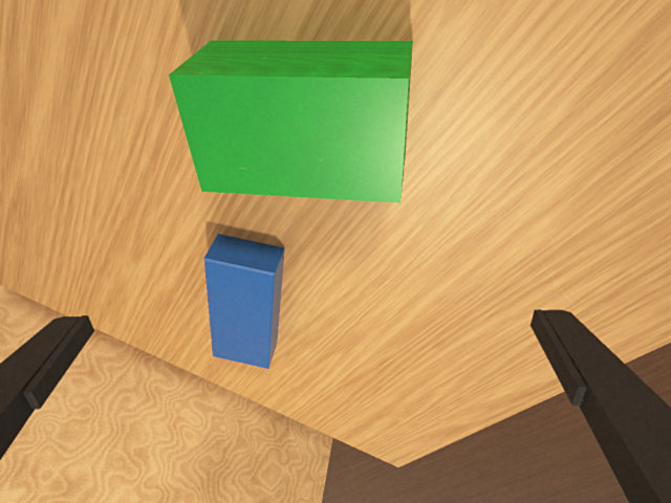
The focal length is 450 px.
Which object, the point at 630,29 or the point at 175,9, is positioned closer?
the point at 630,29

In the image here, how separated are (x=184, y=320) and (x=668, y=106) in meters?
0.360

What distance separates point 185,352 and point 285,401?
111 mm

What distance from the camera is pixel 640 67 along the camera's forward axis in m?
0.201

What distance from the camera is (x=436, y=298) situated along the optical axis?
0.317 metres

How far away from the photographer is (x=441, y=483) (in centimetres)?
256.7

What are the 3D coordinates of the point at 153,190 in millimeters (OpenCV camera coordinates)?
(-120, -41, 295)

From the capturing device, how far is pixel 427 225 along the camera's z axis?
0.277m

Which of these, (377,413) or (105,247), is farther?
(377,413)

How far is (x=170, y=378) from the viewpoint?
2.057 ft

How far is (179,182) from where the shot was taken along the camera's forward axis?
0.943 ft

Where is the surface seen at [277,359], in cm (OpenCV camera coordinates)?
(-5.2, 9.8, 40.1)

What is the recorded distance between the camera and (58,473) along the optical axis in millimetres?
499

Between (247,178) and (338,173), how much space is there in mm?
45

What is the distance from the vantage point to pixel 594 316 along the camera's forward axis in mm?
304

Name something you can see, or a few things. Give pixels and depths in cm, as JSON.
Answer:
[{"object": "block", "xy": [298, 117], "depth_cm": 19.2}]

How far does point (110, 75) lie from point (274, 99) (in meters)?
0.119

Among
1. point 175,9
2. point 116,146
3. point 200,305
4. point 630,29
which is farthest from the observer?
point 200,305
